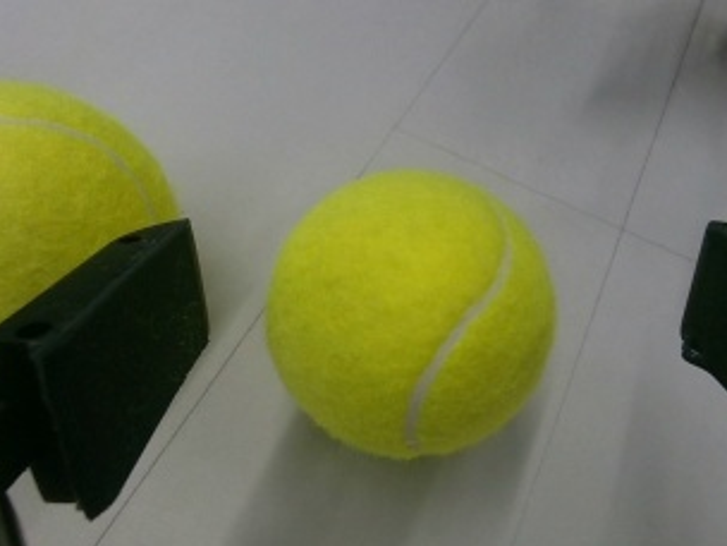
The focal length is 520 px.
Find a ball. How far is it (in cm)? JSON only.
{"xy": [412, 314], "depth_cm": 9.4}
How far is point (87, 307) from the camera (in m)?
0.066
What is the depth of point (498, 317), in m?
0.099
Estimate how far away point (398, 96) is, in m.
0.207
